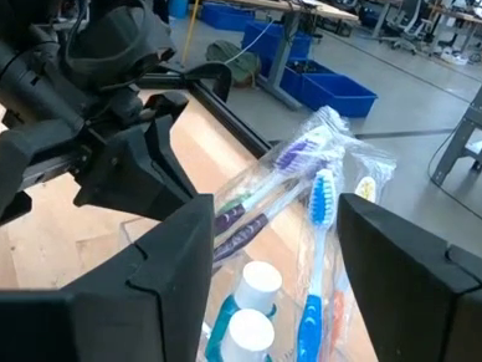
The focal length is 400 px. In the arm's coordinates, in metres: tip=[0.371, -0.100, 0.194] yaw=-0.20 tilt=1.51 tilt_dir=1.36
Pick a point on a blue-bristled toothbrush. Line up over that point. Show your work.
Blue-bristled toothbrush: at (322, 212)
Where the gripper would land: below the image
Offset right in the image ≈ 0.042 m
Offset up in the image ≈ 0.075 m
Image right, in the arm's axes = (cos(yaw), sin(yaw)) = (cos(-0.20), sin(-0.20)) = (0.980, -0.199)
Image up, in the arm's axes = (-sin(yaw), cos(yaw)) = (0.199, 0.980)
Move = offset right · image right + offset up · image up = 0.042 · (0.980, -0.199) + 0.075 · (0.199, 0.980) = (0.056, 0.065) m
Goal = tip + move = (0.371, -0.100) + (0.056, 0.065) = (0.427, -0.035) m
Distance to move = √(0.056² + 0.065²) = 0.086 m
Lined up before the move (within 0.02 m)? 0.086 ≥ 0.02, so no
